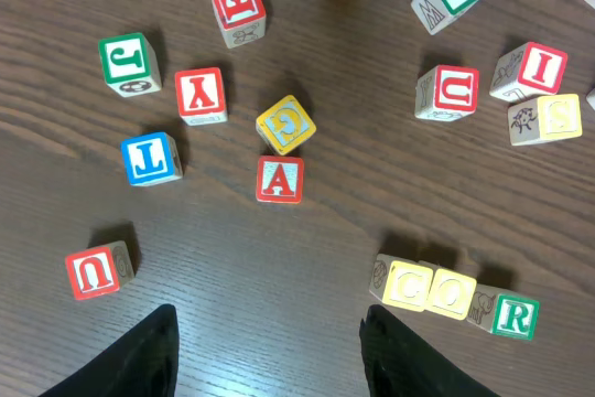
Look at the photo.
the red-lettered cube at (197, 83) target offset from the fingertips - Left 46 mm, up 37 mm, forward 173 mm.
the yellow-topped cube at (285, 127) ahead of fingertips along the gripper's pointing direction - 163 mm.
the yellow-topped cube at (285, 127) up/down from approach axis (gripper frame) - Up 10 mm.
the yellow-topped cube at (285, 127) left/right of gripper - Right.
